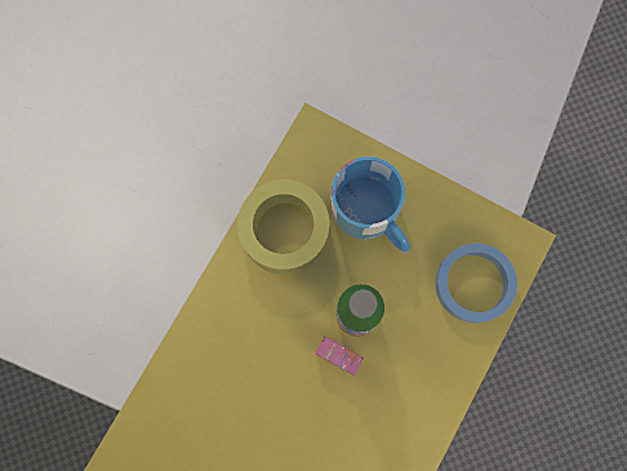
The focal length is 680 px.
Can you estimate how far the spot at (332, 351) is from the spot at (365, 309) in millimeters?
117

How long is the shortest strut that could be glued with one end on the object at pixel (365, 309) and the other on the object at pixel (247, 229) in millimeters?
59

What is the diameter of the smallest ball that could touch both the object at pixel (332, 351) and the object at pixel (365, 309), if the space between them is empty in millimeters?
18

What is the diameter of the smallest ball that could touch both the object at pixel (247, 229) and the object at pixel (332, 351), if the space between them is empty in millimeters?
89

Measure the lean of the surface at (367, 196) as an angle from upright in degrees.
90

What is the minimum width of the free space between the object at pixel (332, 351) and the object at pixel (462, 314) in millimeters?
122

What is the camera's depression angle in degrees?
78

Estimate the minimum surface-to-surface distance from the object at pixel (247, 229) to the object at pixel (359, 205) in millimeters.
8

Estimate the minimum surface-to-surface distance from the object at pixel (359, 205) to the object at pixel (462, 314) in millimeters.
47

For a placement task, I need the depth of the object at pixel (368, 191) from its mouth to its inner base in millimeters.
73

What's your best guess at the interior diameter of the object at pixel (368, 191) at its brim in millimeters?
80

